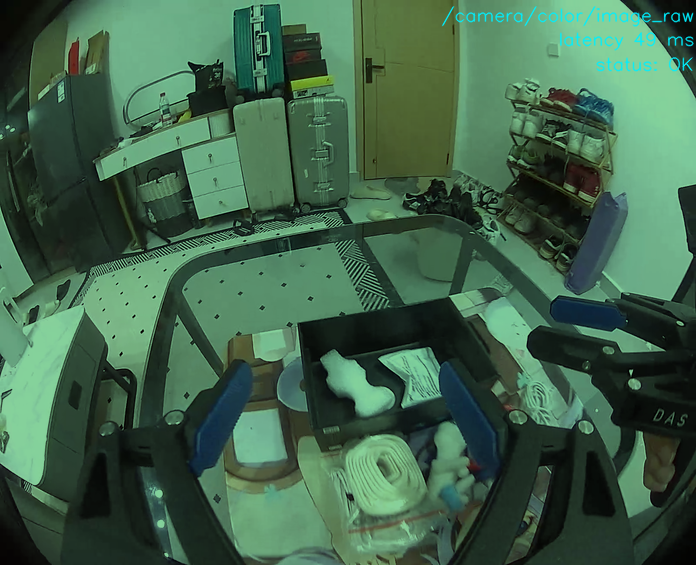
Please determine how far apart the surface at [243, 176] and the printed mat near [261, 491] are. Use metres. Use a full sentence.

Going straight from the surface at [243, 176] to the printed mat near [261, 491] covers 1.56 metres.

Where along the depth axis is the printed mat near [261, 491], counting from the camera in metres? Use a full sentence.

The camera depth at the printed mat near [261, 491] is 0.19 metres.

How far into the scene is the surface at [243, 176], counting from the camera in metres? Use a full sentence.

The distance from the camera to the surface at [243, 176] is 1.39 metres.

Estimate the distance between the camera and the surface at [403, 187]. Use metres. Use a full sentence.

The z-distance from the camera to the surface at [403, 187] is 1.95 metres.

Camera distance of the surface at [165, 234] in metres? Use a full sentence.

The distance between the lens and the surface at [165, 234] is 1.50 metres.

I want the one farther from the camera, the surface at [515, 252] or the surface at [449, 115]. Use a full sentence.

Of the surface at [515, 252] and the surface at [449, 115], the one with the larger depth is the surface at [449, 115].

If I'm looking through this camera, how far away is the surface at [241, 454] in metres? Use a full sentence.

The surface at [241, 454] appears at a camera distance of 0.22 metres.

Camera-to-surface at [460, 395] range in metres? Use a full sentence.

From the lens, the surface at [460, 395] is about 0.09 metres away.

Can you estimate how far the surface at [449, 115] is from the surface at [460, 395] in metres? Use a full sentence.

A string stretched from the surface at [460, 395] to the surface at [449, 115] would measure 2.48 metres.

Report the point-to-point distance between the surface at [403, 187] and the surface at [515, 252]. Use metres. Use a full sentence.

The real-world distance between the surface at [403, 187] and the surface at [515, 252] is approximately 1.03 metres.

